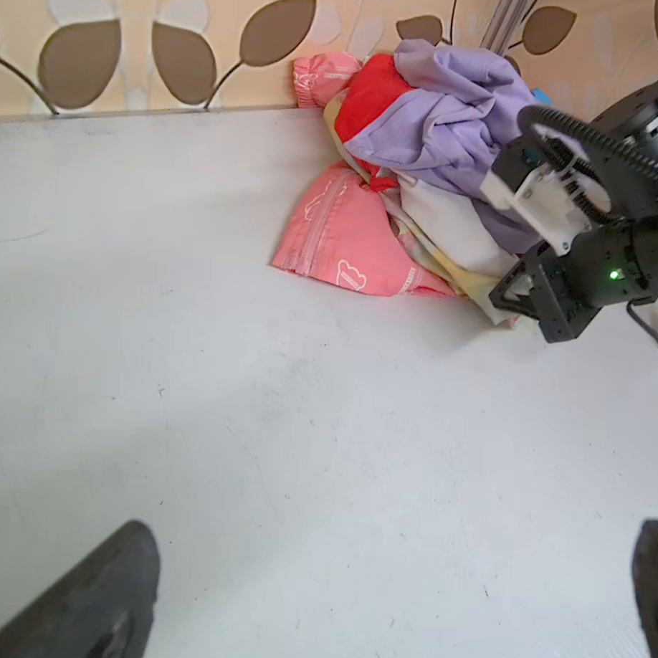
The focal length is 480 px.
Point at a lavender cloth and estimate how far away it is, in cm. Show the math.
Position in the image: (439, 136)
Edges: (440, 187), (513, 69)
Apparent span = sqrt((513 - 440)^2 + (187 - 69)^2) = 139 px
Actual span ≈ 14.5 cm
Depth = focal length * actual span / apparent span = 480 * 14.5 / 139 = 50.1 cm
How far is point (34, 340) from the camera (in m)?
0.327
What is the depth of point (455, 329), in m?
0.484
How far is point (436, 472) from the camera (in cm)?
37.0
